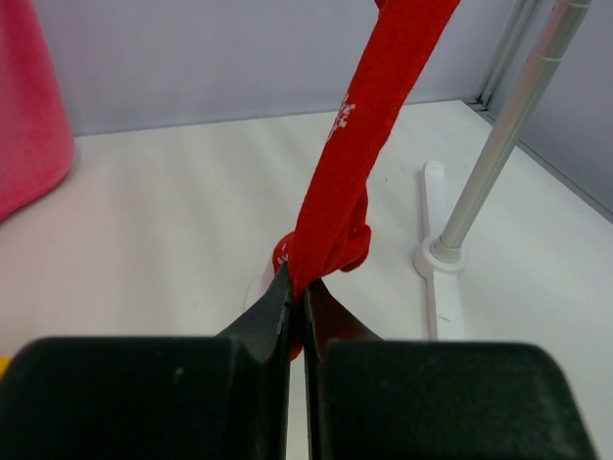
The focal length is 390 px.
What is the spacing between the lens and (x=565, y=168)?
2.344 ft

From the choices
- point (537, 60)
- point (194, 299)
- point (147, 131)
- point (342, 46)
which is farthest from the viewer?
point (342, 46)

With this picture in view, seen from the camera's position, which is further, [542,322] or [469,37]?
[469,37]

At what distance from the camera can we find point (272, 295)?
0.109m

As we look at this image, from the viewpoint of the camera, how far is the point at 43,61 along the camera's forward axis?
1.357 ft

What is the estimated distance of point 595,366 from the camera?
0.394m

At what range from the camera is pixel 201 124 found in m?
0.655

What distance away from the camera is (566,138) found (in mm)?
705

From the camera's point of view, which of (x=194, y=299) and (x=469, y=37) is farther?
(x=469, y=37)

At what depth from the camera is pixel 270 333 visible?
83 mm

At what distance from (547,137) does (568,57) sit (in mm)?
142

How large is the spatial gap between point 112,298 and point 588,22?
0.827 m

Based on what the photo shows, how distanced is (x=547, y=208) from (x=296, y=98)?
0.445m

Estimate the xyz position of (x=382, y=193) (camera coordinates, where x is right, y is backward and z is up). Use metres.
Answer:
(0.109, -0.552, 0.052)

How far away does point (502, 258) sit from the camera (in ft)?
1.603

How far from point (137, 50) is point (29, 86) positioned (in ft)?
0.560

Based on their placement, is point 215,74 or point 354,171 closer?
point 354,171

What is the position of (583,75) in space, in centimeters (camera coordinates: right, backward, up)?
(47.9, -65.9, 26.8)

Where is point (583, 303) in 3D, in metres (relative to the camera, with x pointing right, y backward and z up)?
(0.328, -0.451, -0.087)

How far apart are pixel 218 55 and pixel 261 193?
0.780 ft

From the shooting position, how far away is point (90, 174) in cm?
51.5

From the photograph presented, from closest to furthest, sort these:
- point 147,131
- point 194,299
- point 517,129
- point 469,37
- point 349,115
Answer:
point 349,115 → point 517,129 → point 194,299 → point 147,131 → point 469,37

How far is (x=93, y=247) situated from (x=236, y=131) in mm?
293
